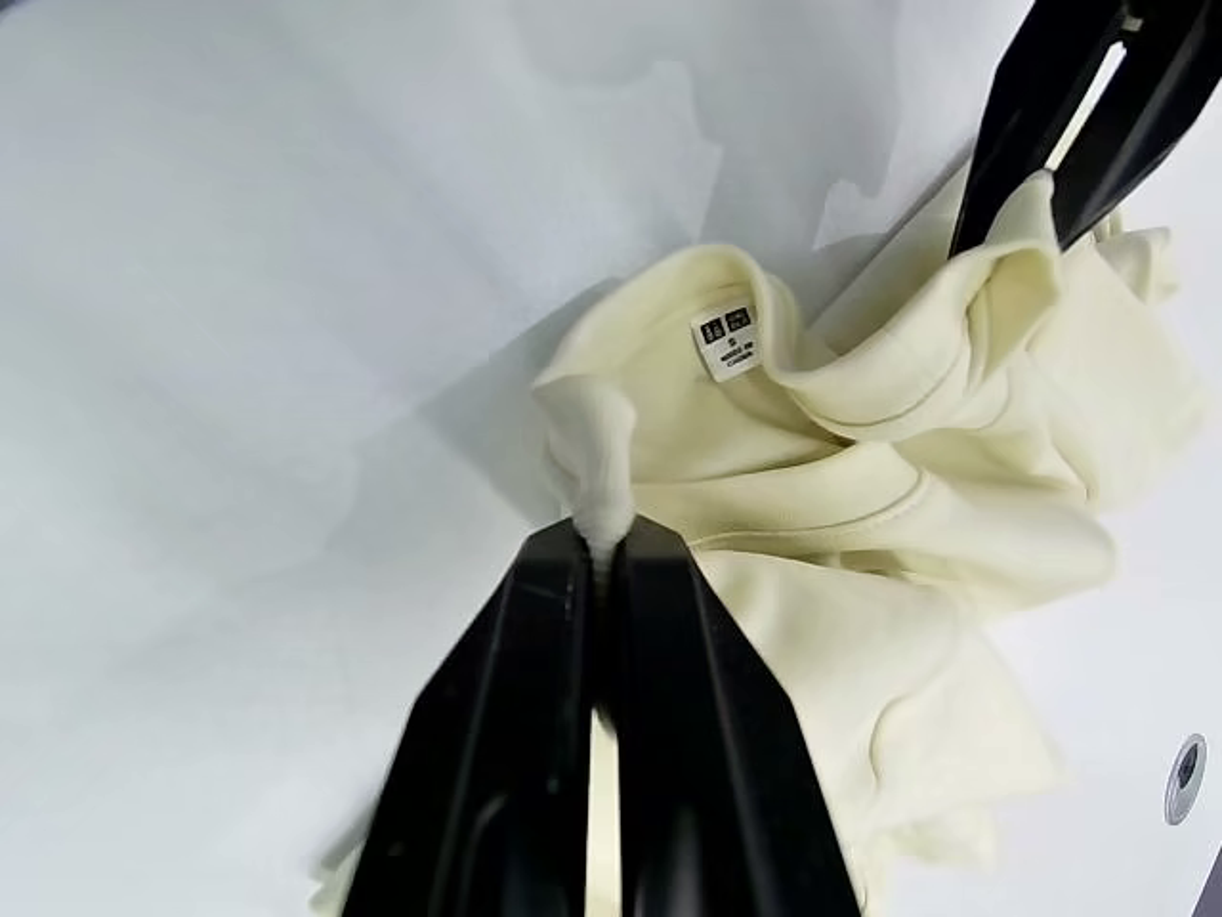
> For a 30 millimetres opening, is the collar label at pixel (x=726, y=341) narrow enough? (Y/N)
Y
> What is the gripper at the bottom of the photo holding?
The edge of a pale yellow garment
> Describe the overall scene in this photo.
Two black grippers hold a crumpled pale yellow garment over a white surface. One gripper reaches in from the bottom and the other from the upper right. Shadows fall on the white surface, and a small oval fitting is visible near the lower right edge.
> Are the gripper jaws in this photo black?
Yes, they are black.
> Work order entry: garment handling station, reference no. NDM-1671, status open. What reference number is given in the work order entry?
NDM-1671
